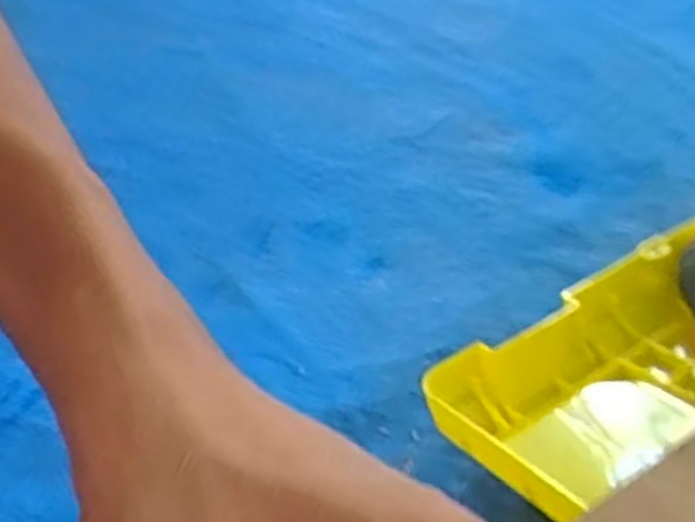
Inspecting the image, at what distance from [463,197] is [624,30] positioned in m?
0.335

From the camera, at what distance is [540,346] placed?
1.836 ft

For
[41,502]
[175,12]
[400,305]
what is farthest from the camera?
[175,12]

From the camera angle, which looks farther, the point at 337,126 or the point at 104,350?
the point at 337,126

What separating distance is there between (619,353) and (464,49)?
1.339 ft

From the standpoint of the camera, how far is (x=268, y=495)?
7.06 inches

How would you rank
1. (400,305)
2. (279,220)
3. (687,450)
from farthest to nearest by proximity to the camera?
(279,220), (400,305), (687,450)

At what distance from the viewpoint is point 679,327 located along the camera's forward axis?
23.82 inches

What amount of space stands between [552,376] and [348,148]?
28.8 cm

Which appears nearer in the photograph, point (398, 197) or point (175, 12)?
point (398, 197)

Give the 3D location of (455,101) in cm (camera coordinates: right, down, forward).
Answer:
(9.8, -14.5, 82.0)

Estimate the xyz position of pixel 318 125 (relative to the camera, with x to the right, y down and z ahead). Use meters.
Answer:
(-0.025, -0.118, 0.781)

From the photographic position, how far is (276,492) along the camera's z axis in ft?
0.590

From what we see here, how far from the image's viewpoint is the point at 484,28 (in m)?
0.928

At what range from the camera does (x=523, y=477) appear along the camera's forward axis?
18.33 inches

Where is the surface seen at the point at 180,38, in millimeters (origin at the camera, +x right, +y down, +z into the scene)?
(-170, -226, 920)

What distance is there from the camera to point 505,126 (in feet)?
2.601

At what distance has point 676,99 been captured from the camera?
850 mm

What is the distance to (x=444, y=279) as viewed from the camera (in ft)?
2.174

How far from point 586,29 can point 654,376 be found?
18.51 inches

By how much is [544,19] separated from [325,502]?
0.836 meters

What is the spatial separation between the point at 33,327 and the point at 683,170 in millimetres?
656

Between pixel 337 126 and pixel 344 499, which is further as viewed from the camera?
pixel 337 126
